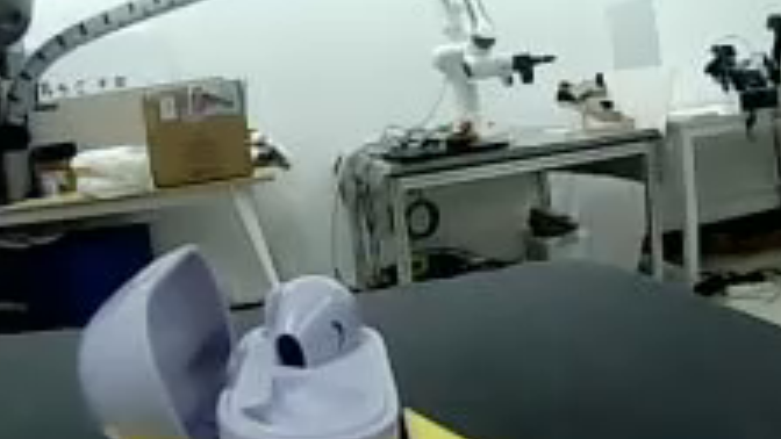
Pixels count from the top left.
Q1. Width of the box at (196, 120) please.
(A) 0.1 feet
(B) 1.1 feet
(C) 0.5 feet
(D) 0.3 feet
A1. B

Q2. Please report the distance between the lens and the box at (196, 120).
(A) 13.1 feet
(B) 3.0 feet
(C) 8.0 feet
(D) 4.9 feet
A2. C

